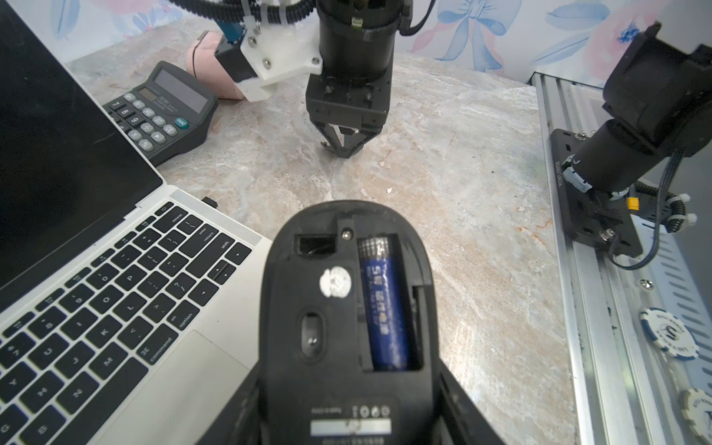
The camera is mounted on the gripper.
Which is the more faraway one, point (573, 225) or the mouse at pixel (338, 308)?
point (573, 225)
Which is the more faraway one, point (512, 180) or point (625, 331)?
point (512, 180)
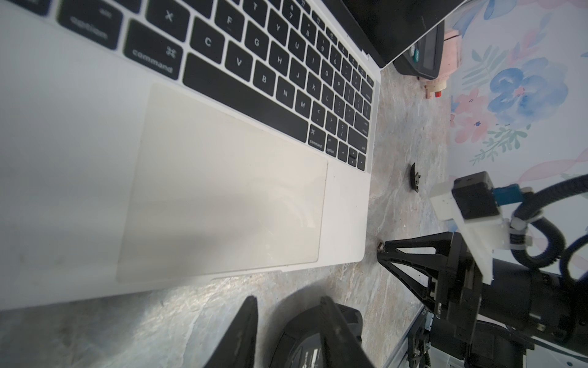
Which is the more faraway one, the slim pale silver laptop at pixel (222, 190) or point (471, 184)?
point (471, 184)
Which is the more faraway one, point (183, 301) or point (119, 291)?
point (183, 301)
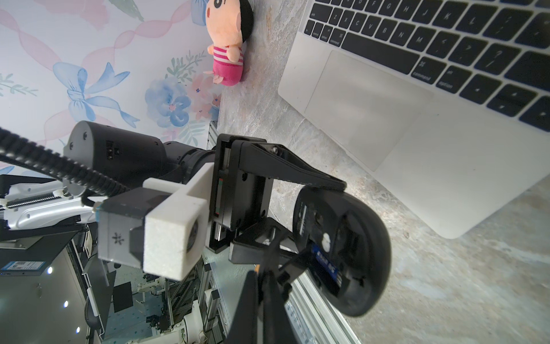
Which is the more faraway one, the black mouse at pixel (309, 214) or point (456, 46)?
point (456, 46)
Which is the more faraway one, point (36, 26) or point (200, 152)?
point (36, 26)
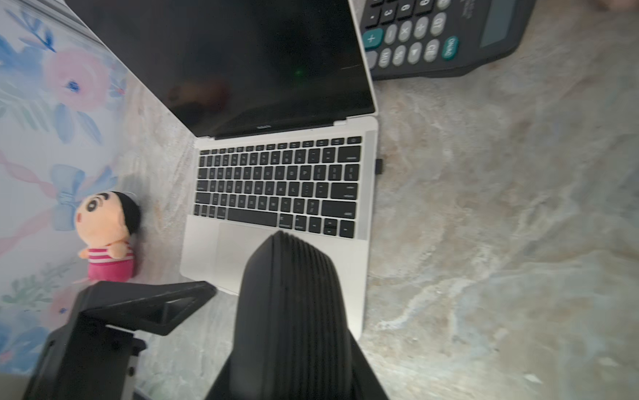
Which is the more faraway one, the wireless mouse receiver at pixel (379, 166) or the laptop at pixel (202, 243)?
laptop
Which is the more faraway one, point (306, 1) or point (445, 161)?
point (445, 161)
